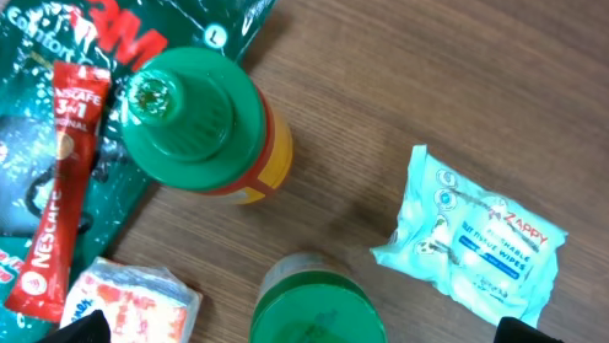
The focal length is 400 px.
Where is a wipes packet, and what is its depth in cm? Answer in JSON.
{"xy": [472, 245], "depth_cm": 24.1}
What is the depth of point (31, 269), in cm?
23.1
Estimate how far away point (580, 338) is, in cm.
27.2
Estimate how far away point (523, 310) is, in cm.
24.0
